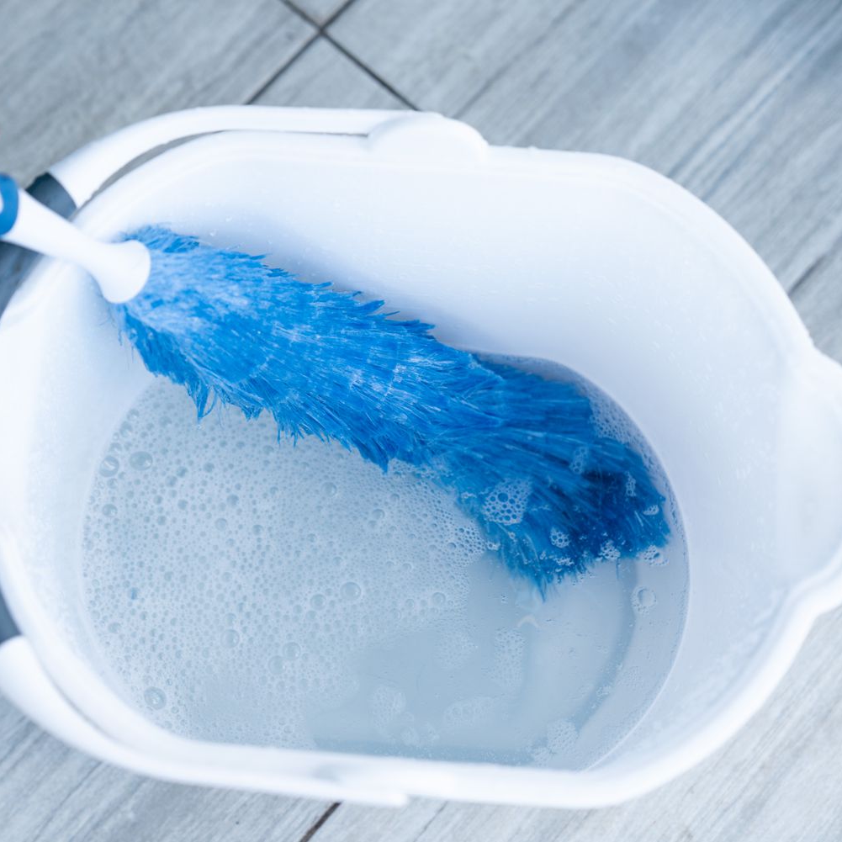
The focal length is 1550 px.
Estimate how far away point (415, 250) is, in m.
0.666
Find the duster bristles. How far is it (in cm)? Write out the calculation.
Position in the image: (397, 401)
Edge pixels: (132, 235), (666, 534)
Apparent size = √((666 - 132)² + (534 - 235)²) = 612 px
Real size ≈ 27.1 cm
Depth = focal length × real size / apparent size = 1550 × 27.1 / 612 = 68.6 cm
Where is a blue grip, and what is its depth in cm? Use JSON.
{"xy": [3, 212], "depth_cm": 53.9}
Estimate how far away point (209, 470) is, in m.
0.741
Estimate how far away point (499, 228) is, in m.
0.645
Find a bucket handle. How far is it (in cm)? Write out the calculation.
Position in the image: (194, 125)
Edge pixels: (48, 171), (414, 113)
Apparent size = √((414 - 48)² + (171 - 113)²) = 371 px
Real size ≈ 14.3 cm
Depth = focal length × real size / apparent size = 1550 × 14.3 / 371 = 59.7 cm
